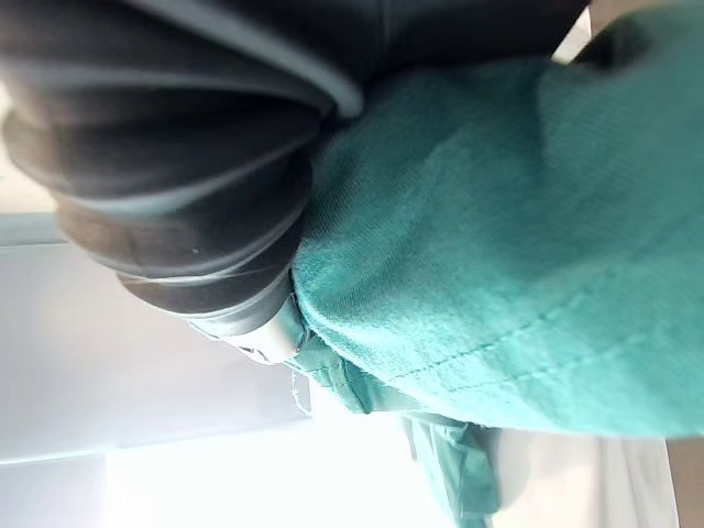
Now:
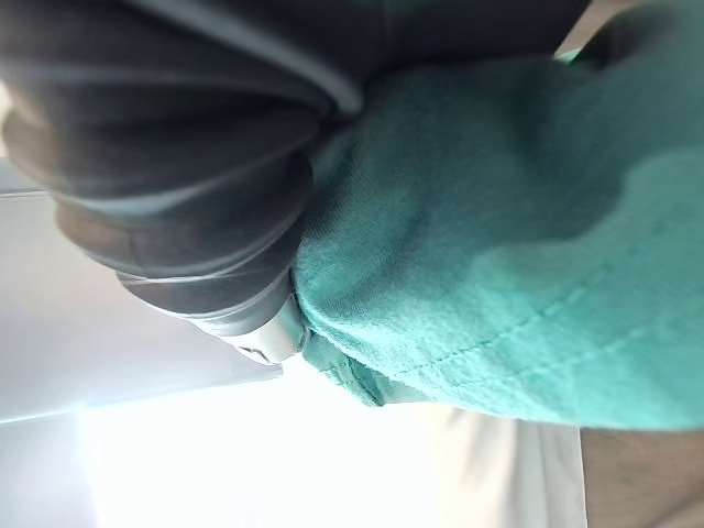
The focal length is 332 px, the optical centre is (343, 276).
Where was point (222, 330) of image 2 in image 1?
on the gripper
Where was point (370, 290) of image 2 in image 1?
moved
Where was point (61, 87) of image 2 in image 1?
on the gripper
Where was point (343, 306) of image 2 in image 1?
moved
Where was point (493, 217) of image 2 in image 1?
moved
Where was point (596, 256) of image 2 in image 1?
moved
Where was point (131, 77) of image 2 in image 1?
on the gripper
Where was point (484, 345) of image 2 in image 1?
moved
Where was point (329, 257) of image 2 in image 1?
moved
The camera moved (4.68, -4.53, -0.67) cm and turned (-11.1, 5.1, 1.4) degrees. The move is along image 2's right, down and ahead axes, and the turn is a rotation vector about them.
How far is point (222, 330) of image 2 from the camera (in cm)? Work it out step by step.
In image 1: it moves with the camera, so can't triangulate
Depth by eye ≈ 8.1 cm
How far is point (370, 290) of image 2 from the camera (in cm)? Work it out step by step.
In image 1: it moved, so can't triangulate
Depth by eye ≈ 7.5 cm
